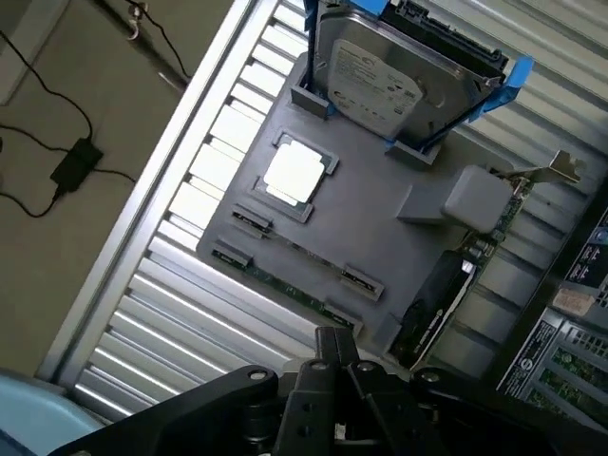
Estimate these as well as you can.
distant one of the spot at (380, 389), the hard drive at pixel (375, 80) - The hard drive at pixel (375, 80)
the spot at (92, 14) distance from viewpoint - 117.9 centimeters
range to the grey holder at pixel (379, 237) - 33.2 centimeters
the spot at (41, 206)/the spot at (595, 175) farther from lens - The spot at (41, 206)
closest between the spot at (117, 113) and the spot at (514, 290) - The spot at (514, 290)
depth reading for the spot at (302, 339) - 34.3 centimeters
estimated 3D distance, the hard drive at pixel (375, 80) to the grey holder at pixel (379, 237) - 14.3 centimeters
